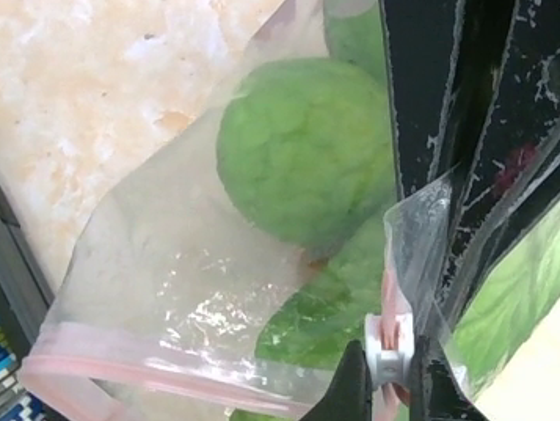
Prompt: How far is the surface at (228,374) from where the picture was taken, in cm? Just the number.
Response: 18.7

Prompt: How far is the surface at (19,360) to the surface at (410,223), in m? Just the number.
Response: 0.284

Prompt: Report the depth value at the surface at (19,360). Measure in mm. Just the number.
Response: 359

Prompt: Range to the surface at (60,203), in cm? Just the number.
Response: 42.8

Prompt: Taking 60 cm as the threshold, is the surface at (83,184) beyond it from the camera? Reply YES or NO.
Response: NO

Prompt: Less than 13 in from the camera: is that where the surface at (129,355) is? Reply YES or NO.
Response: YES

